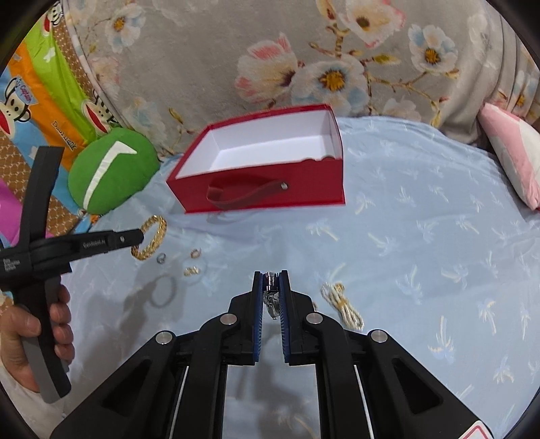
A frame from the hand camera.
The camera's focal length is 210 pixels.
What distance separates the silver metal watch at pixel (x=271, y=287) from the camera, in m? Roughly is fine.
0.12
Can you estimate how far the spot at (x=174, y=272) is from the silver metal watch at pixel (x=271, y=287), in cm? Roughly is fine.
25
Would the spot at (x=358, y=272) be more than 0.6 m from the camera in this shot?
No
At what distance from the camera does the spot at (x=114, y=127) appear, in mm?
572
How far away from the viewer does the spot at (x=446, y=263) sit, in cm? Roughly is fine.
21
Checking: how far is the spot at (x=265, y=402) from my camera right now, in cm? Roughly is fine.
16
